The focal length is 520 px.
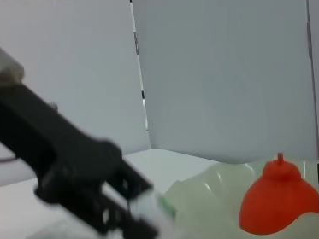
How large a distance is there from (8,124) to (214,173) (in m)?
0.263

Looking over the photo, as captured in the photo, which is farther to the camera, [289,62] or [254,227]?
[289,62]

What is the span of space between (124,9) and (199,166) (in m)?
0.331

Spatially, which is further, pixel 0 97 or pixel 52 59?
pixel 52 59

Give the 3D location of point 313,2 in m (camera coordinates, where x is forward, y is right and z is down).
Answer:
(0.646, 0.196, -0.149)

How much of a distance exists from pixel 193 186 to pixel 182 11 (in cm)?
39.5

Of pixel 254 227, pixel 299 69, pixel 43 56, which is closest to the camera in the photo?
pixel 254 227

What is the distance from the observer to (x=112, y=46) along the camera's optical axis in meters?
0.960

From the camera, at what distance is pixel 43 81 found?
0.903m

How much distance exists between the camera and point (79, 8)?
92.1 cm

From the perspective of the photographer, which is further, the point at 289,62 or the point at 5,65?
the point at 289,62

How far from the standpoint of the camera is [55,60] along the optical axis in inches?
35.78

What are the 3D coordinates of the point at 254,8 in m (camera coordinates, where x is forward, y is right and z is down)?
(0.730, 0.136, -0.159)

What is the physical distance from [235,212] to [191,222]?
0.074 meters

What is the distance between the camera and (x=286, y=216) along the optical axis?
0.467 metres

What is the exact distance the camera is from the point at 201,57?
847 mm

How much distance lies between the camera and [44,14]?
891mm

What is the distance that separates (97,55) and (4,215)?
1.135 ft

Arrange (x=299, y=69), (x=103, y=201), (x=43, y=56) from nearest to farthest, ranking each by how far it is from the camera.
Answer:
(x=103, y=201)
(x=299, y=69)
(x=43, y=56)

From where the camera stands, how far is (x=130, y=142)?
3.275 feet

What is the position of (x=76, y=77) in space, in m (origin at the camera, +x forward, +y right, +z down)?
(0.932, -0.146, -0.075)

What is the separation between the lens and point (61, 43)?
911 mm

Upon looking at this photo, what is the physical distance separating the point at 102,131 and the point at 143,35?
194mm
